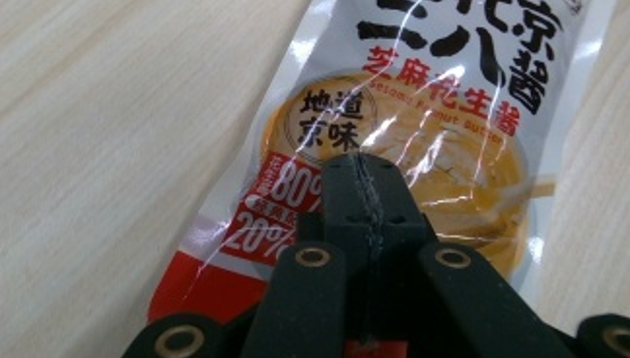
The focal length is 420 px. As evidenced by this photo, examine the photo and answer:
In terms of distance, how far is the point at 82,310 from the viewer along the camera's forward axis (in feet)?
0.339

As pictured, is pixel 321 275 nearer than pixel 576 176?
Yes

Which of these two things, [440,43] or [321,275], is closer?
[321,275]

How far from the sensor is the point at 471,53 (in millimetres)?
117

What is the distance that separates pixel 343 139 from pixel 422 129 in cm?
2.1

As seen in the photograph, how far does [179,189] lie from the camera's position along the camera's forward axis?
0.114m

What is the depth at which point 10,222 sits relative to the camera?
0.346 ft

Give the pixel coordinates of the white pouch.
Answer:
(430,113)

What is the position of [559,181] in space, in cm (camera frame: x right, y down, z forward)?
(7.8, 0.1, 13.4)

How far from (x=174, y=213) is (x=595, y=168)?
133 millimetres

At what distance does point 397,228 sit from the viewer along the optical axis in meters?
0.069

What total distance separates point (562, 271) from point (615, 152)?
0.048m

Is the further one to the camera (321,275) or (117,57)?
(117,57)

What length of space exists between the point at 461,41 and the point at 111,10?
0.103 m

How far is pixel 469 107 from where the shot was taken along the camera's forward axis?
0.112 metres

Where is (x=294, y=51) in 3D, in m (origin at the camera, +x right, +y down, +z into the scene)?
(-0.006, -0.038, 0.124)

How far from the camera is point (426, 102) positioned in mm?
111

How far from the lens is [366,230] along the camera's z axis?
0.229ft
